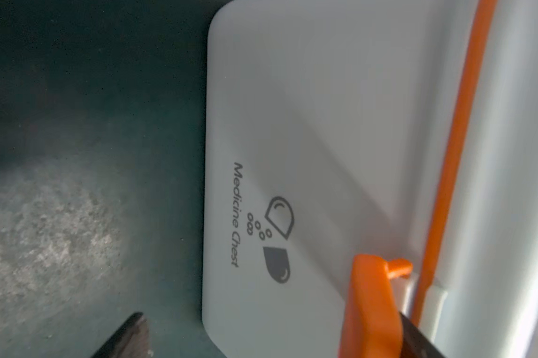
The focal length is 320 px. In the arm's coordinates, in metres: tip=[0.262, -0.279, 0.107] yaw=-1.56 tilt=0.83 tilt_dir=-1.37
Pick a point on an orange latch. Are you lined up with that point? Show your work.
Orange latch: at (365, 351)
Going straight down, the gripper lands at: (266, 335)
Error right in the picture ≈ 0.006 m
Error up in the picture ≈ 0.010 m (measured in the arm's xy plane; from this camera angle, the point appears below the landing spot)
Picture right, in the arm's axes = (cos(yaw), sin(yaw)) = (cos(-1.56), sin(-1.56)) = (0.011, -1.000)
Picture up, in the arm's axes = (-sin(yaw), cos(yaw)) = (1.000, 0.011)
Move = error right * picture right + error up * picture up = 0.006 * (0.011, -1.000) + 0.010 * (1.000, 0.011) = (0.010, -0.006) m
New position = tip + move = (0.262, -0.279) + (0.010, -0.006) = (0.272, -0.285) m
Length of the move = sqrt(0.010^2 + (-0.006)^2) = 0.012 m
Lined up (within 0.02 m)? 0.012 < 0.02, so yes
